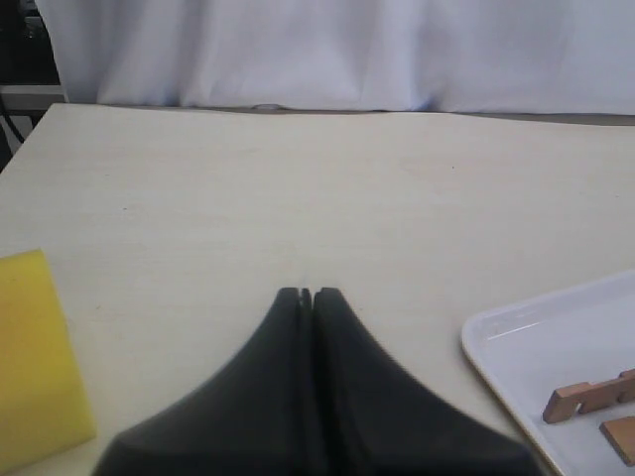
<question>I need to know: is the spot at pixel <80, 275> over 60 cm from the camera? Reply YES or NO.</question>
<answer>NO</answer>
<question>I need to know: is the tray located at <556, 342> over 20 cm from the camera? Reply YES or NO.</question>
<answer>YES</answer>
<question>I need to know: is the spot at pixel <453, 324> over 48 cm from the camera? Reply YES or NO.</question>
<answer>NO</answer>
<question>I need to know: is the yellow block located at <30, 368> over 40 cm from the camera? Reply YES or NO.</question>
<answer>NO</answer>
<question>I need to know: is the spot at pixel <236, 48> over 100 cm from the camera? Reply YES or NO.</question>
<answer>NO</answer>
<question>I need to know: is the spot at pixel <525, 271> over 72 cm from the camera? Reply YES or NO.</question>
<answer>NO</answer>
